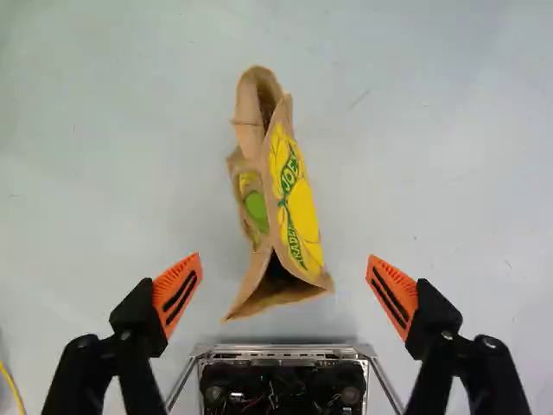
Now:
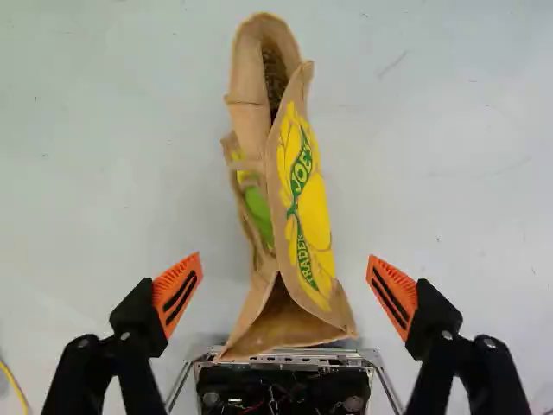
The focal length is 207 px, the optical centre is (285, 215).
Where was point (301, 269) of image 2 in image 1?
[292, 251]
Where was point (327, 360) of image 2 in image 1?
[324, 355]
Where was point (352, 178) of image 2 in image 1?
[335, 186]
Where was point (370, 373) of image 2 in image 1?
[365, 367]
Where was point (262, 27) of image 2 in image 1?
[256, 74]
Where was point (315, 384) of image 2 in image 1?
[313, 377]
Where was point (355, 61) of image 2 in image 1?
[331, 95]
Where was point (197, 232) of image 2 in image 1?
[203, 237]
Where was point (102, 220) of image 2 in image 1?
[120, 229]
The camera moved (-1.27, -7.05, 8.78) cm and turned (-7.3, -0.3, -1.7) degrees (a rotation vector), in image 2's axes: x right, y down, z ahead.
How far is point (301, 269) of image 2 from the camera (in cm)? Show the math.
Match in image 1: (292, 251)
Lens distortion: small
Corrected for the turn = (292, 251) rotated by (7.3, 0.3, 1.7) degrees = (292, 224)
Shift in y = 224 - 269 = -45 px
Pixels from centre = 224 - 215 = 9 px
Depth = (focal length * move down - pixels from centre * move ahead) / shift = (207 * (-7.05) - 9 * 8.78) / (-45) = (-1459.35 - 79.02) / (-45) = -1538.37 / (-45) = 34.2 cm
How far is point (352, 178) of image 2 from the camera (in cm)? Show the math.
Match in image 1: (335, 186)
Lens distortion: small
Corrected for the turn = (335, 186) rotated by (7.3, 0.3, 1.7) degrees = (339, 160)
Shift in y = 160 - 178 = -18 px
Pixels from centre = 160 - 215 = -55 px
Depth = (focal length * move down - pixels from centre * move ahead) / shift = (207 * (-7.05) - (-55) * 8.78) / (-18) = (-1459.35 - (-482.9)) / (-18) = -976.45 / (-18) = 54.2 cm
